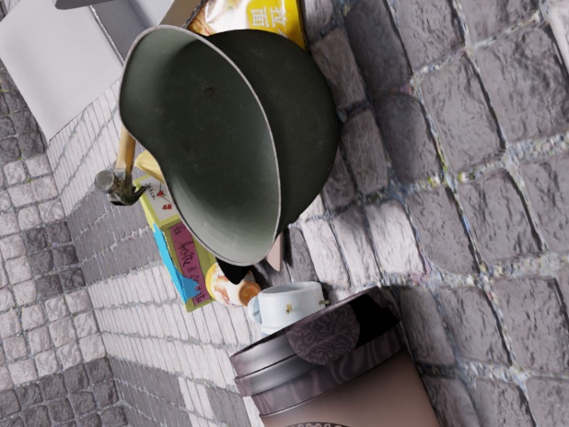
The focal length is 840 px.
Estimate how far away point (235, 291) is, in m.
1.16
